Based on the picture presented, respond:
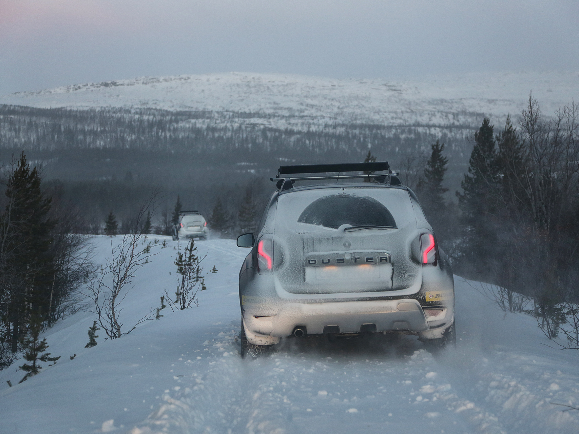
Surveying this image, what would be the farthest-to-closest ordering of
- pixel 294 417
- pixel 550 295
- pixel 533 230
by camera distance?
pixel 533 230
pixel 550 295
pixel 294 417

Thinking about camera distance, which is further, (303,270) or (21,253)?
(21,253)

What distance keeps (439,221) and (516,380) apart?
157 ft

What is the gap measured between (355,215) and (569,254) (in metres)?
7.95

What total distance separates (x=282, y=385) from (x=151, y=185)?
473cm

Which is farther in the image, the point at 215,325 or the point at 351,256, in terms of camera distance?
the point at 215,325

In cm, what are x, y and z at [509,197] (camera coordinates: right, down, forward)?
(566, -49, 1135)

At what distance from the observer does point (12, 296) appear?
22.8 metres

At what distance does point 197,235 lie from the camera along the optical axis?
1248 inches

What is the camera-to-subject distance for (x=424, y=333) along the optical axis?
398cm

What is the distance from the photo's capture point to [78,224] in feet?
158

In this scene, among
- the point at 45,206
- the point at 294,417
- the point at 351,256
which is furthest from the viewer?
the point at 45,206

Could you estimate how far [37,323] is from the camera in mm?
5726

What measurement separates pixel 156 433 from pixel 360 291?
6.26ft

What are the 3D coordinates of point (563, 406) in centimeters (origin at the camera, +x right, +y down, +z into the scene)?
(168, 116, 270)

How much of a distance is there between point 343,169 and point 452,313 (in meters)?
2.17

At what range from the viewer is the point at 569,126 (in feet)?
33.4

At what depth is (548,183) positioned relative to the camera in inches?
405

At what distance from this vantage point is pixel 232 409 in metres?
3.10

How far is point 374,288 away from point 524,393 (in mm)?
1299

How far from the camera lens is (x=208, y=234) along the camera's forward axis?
108 ft

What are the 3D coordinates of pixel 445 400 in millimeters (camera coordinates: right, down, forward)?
(1079, 1267, 3041)
